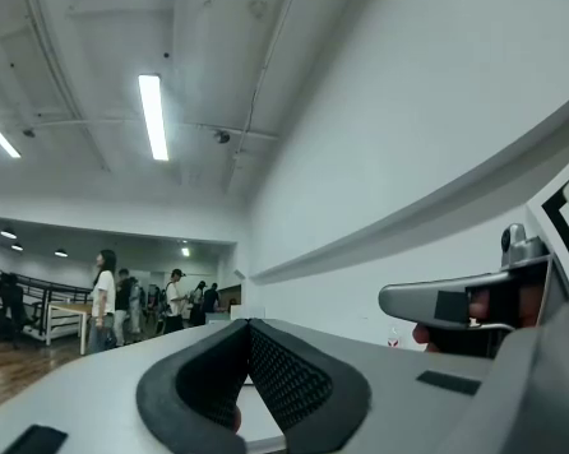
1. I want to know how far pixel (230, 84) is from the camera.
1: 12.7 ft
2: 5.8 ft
2
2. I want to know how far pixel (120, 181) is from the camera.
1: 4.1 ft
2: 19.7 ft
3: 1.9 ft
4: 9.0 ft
4
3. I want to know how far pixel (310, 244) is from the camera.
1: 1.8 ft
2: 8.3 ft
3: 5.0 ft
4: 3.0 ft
3
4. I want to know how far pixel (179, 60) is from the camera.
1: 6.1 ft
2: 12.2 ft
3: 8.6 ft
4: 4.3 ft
4
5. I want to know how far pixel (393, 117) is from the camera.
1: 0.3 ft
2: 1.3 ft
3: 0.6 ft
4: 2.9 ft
4
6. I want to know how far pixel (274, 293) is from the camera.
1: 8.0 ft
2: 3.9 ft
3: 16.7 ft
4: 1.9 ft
1
